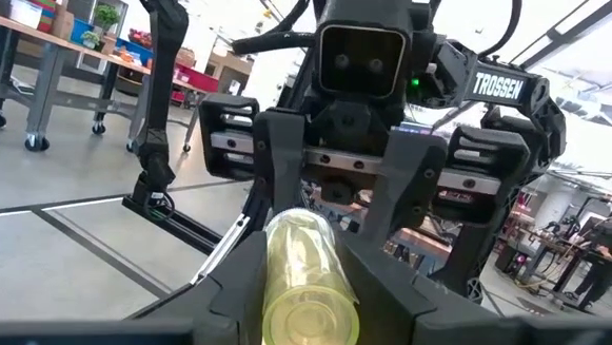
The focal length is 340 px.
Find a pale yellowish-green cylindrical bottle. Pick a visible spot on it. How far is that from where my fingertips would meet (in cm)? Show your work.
Where the fingertips would meet: pixel (309, 248), depth ≈ 10.9 cm
Pale yellowish-green cylindrical bottle: pixel (311, 320), depth ≈ 8.0 cm
Ahead = object depth − fingertip depth = 8.0 − 10.9 = -2.9 cm
Right of the fingertips ≈ -0.2 cm
Down from the fingertips ≈ 1.2 cm
Straight-line distance = √(ahead² + right² + down²) = √((-2.9)² + (-0.2)² + 1.2²) = 3.1 cm
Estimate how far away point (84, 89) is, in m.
3.849
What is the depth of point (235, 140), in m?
0.223
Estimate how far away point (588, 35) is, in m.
3.903
